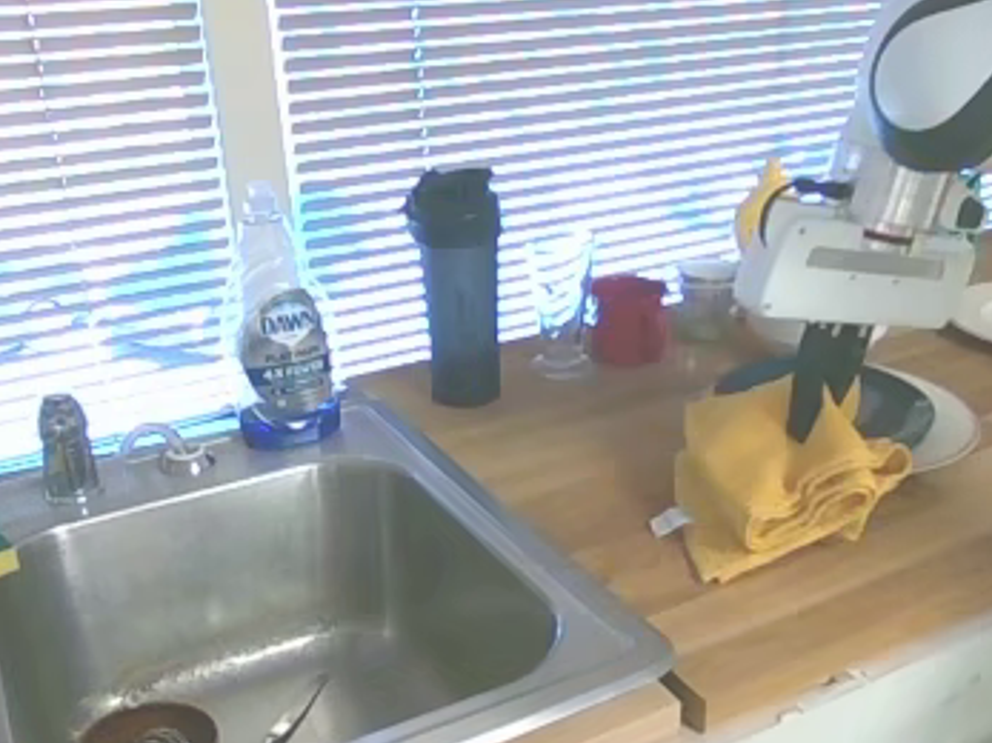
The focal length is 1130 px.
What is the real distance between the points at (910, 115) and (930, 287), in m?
0.230
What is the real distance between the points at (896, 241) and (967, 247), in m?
0.079
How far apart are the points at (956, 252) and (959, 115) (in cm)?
23.0
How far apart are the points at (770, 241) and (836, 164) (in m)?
0.080
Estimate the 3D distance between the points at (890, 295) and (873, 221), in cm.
6.9
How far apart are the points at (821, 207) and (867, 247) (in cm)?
5.0
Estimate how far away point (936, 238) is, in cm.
82.0
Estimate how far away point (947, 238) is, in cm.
82.5
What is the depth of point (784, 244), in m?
0.772
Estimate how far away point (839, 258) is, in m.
0.803
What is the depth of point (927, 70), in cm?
64.0
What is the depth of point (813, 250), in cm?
78.8
